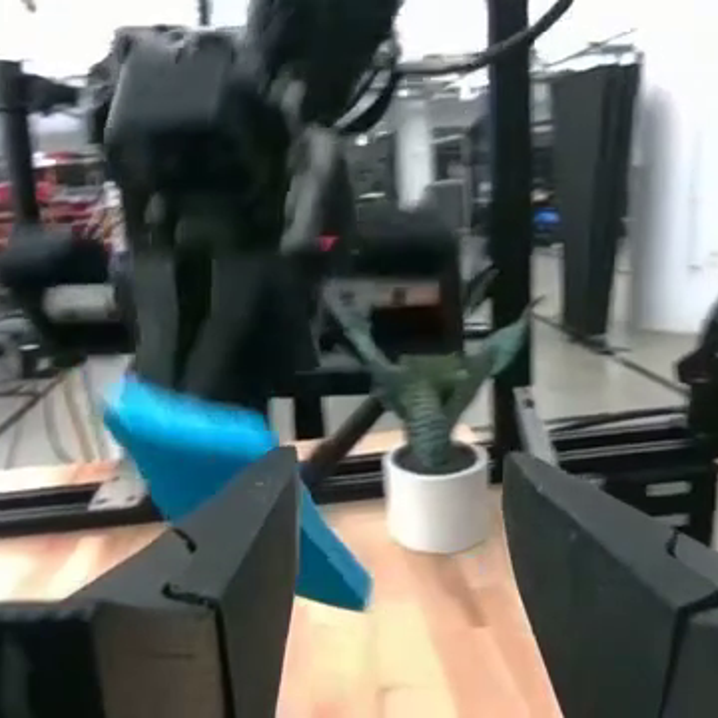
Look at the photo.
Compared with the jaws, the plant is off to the right.
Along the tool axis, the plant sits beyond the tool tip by 39.1 cm.
